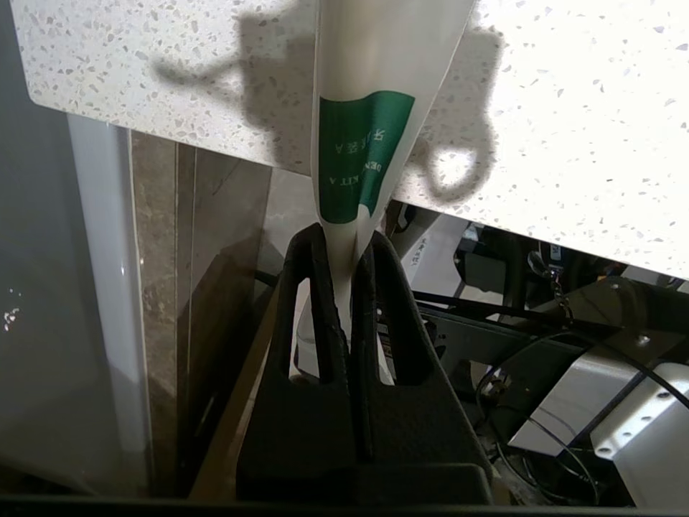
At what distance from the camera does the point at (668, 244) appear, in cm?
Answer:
The depth is 26.5 cm.
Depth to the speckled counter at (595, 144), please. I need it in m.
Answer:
Depth: 0.240 m.
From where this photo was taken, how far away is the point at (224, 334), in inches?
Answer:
Close to 44.4 in.
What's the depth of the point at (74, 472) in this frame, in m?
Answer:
Depth: 1.129 m.
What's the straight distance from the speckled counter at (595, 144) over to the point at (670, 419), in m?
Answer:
My estimate is 0.317 m.
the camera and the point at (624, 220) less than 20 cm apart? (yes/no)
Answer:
no
